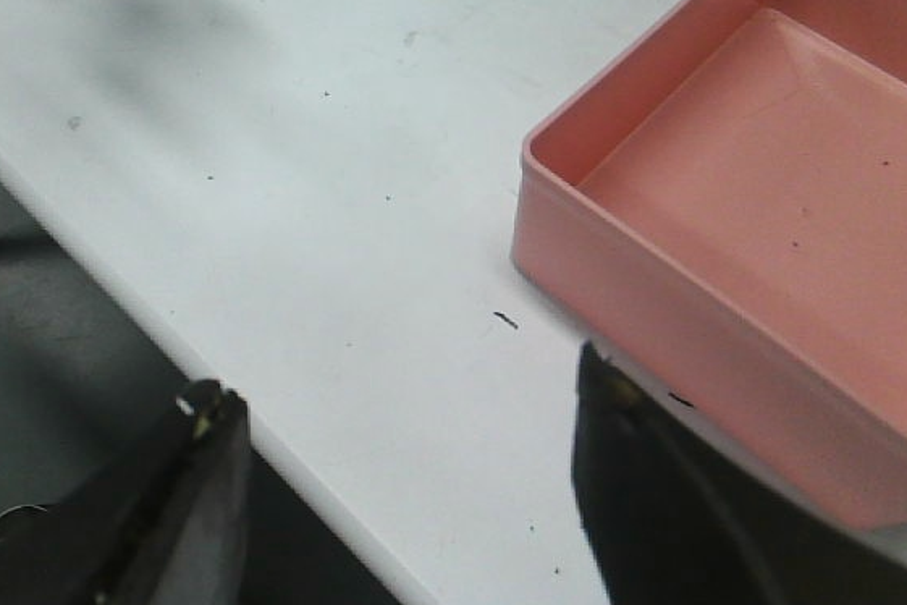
how far in front of the tool tip is the pink bin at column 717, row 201, along the approach
Answer:
14.0 inches
By how much, and which way, is the pink bin off to the side of the gripper?
Answer:
Right: 7.5 inches
